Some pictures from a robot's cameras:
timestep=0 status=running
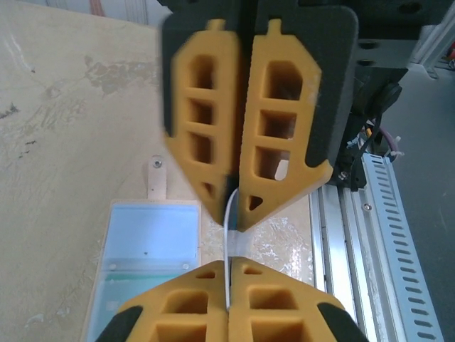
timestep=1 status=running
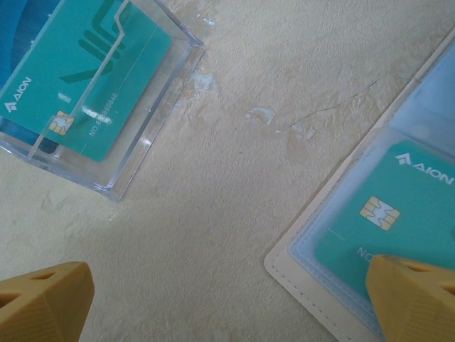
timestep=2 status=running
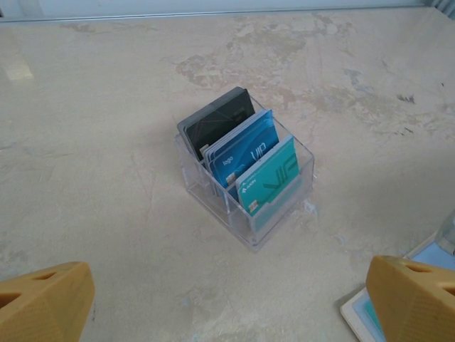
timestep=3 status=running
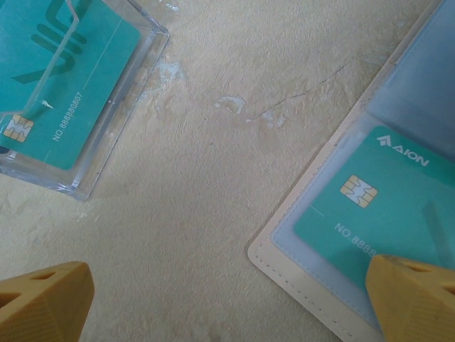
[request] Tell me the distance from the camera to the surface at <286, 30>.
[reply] Estimated at 138 millimeters.
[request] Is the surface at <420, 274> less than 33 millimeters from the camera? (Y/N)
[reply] N.
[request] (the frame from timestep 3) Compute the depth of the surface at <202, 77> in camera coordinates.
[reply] The surface at <202, 77> sits about 145 millimeters away.
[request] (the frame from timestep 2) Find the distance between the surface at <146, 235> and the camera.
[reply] Approximately 262 millimeters.
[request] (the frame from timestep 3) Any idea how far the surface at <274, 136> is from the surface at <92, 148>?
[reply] Roughly 97 millimeters.
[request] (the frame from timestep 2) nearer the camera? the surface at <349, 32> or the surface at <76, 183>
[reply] the surface at <76, 183>
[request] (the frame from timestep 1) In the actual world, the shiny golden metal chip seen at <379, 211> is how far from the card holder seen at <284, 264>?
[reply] approx 42 millimeters
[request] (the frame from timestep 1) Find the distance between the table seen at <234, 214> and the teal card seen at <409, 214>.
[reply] Roughly 69 millimeters in a straight line.
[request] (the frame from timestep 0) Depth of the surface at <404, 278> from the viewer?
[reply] The camera is 312 millimeters from the surface at <404, 278>.
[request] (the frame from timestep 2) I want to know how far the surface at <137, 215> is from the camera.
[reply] It's about 273 millimeters away.
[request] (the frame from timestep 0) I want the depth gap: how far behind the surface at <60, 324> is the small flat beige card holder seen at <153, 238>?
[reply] About 55 millimeters.
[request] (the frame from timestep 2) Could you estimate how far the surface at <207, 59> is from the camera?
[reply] That's 431 millimeters.
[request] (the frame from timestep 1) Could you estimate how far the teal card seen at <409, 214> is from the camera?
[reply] Approximately 99 millimeters.
